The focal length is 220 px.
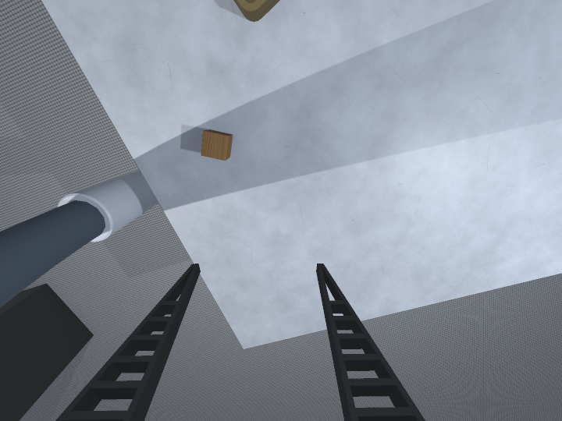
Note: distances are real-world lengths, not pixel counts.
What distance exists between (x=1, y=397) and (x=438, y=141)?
1.946 m

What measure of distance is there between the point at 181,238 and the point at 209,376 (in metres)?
1.743

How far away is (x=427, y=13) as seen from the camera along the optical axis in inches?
11.29

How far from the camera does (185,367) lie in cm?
161.4

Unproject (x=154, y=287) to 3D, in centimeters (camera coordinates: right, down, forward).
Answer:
(-76.2, 46.2, 134.1)

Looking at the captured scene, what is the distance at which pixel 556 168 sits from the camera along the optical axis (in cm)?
36.1

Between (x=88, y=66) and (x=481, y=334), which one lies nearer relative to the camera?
(x=88, y=66)

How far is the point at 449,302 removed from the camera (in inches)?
54.51

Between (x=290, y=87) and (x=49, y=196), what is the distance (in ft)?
4.713

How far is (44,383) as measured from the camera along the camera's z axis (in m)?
1.186

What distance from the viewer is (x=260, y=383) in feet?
5.511

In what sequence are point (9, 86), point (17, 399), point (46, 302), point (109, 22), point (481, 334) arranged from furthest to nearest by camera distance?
point (481, 334) → point (46, 302) → point (17, 399) → point (9, 86) → point (109, 22)

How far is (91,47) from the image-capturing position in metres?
0.301

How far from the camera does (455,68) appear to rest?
310 millimetres

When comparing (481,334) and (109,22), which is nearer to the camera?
(109,22)

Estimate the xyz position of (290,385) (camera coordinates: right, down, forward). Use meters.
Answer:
(0.074, 1.327, 1.690)

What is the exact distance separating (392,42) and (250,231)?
1.145ft
